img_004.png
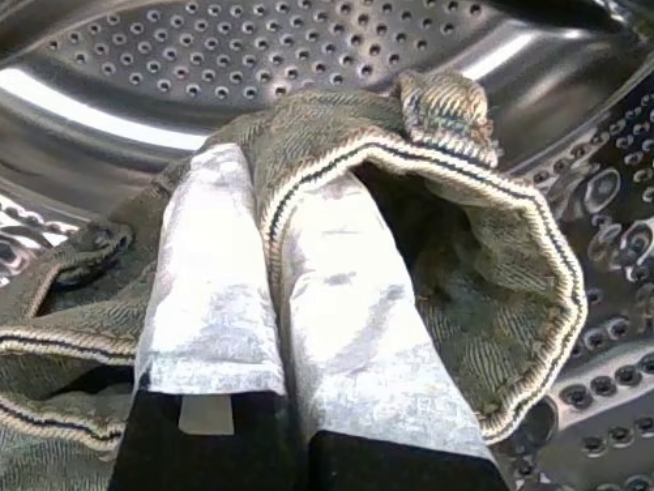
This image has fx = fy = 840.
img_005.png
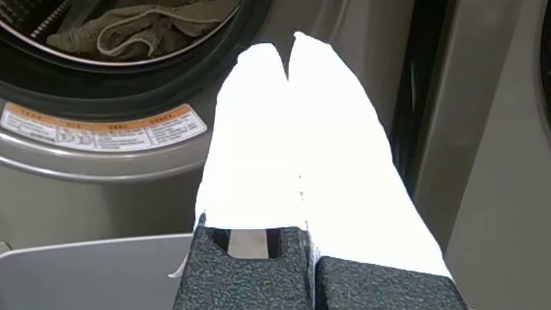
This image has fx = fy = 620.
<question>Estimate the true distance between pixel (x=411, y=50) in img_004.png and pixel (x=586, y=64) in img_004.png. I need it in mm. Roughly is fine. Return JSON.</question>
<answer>{"answer_mm": 110}</answer>
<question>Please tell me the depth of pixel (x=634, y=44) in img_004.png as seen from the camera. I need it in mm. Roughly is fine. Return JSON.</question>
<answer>{"answer_mm": 509}</answer>
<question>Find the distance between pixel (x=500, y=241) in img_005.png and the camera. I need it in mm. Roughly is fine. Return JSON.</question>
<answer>{"answer_mm": 701}</answer>
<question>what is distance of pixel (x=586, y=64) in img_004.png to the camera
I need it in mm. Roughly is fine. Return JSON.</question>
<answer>{"answer_mm": 529}</answer>
